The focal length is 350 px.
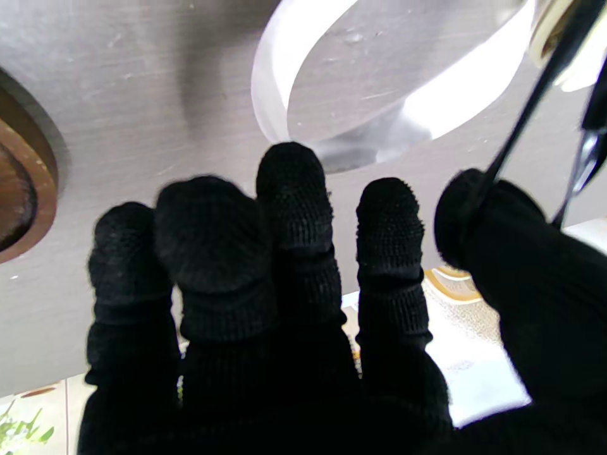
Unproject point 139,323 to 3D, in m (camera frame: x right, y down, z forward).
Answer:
(-0.043, 0.025, 0.088)

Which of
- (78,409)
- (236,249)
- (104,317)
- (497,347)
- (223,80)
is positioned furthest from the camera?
(497,347)

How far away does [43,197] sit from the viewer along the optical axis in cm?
13.5

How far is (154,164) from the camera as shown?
16.2cm

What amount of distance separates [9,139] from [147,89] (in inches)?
1.97

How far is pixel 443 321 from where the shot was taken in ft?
1.732

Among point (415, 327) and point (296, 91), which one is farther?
point (296, 91)

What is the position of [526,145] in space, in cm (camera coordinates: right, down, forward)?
(16.7, -6.2, 26.7)

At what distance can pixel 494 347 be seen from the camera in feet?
1.722

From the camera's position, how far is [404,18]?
0.470ft

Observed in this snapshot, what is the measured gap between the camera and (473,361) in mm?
514

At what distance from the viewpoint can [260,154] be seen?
0.592 feet

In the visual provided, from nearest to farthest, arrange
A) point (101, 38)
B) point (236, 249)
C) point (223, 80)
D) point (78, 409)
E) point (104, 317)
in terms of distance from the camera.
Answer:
point (236, 249) < point (104, 317) < point (101, 38) < point (223, 80) < point (78, 409)

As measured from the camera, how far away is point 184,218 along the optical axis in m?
0.059

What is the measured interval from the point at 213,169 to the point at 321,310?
0.115m

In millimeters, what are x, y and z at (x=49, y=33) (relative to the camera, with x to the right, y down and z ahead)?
(-80, -61, 103)

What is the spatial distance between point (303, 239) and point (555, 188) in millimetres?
378

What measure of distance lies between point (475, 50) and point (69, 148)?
0.193 meters

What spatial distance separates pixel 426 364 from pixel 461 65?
0.484 ft

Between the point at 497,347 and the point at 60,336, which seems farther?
the point at 497,347

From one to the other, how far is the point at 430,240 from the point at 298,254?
1.065ft

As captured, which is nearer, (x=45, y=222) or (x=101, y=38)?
(x=101, y=38)

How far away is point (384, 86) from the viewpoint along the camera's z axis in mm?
171
